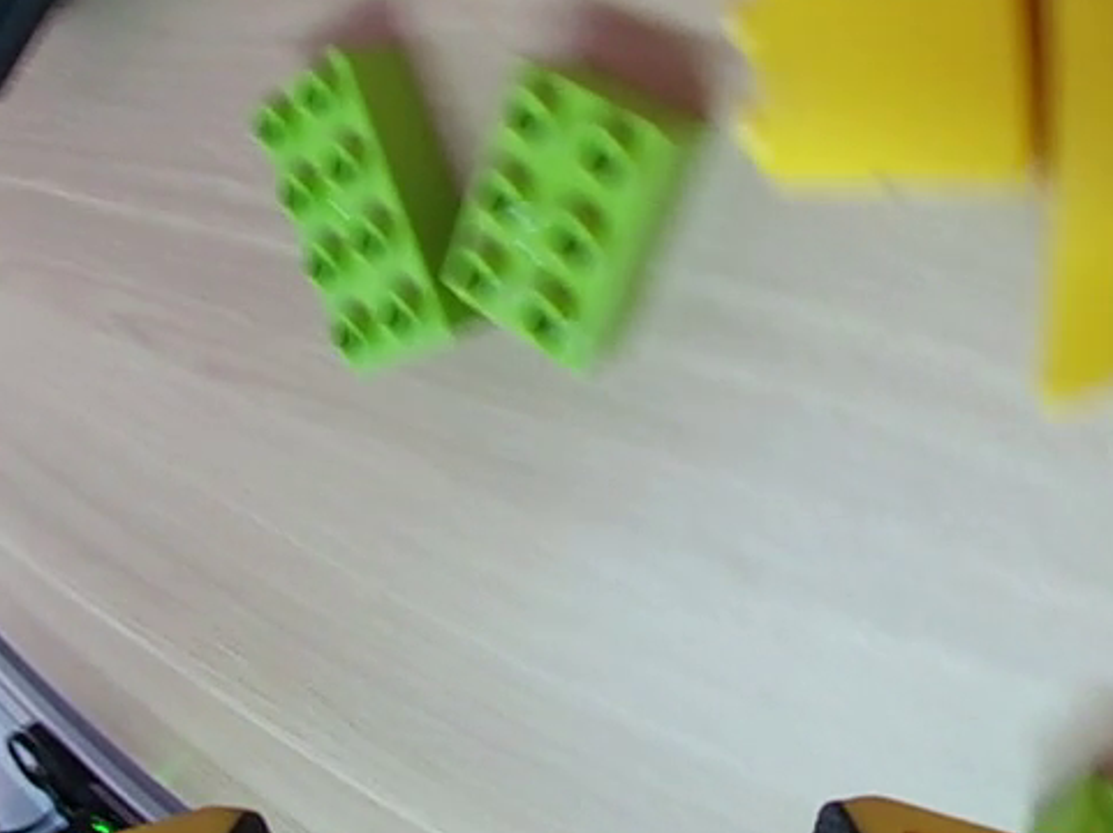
will need to grip the small green brick at 577,186, how wide is it About 3.3 cm.
What's the straight distance from the green lego at 1097,815 over to the small green brick at 577,186? About 15.0 cm.
Give an estimate of the overall length of the small green brick at 577,186. About 4.8 cm.
